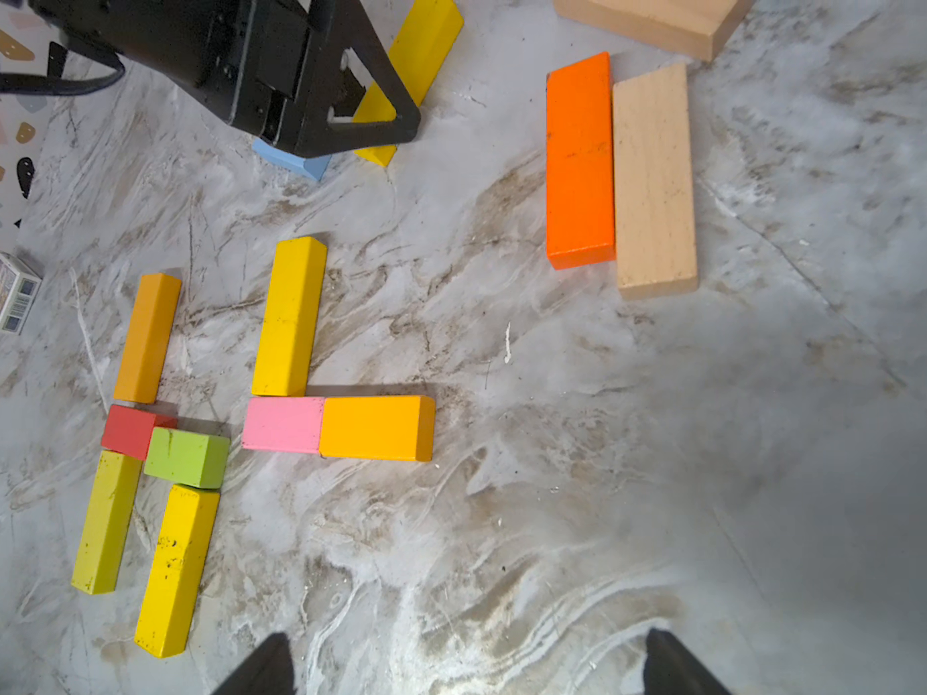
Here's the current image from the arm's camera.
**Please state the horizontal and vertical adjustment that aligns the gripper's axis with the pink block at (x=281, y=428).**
Go 0.106 m to the left and 0.036 m down.

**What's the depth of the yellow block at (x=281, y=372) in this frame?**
Somewhere near 0.257 m.

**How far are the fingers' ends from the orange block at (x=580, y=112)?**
I estimate 0.207 m.

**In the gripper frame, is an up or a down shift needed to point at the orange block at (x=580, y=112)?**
It's up in the gripper's frame.

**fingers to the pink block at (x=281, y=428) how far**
Something like 0.189 m.

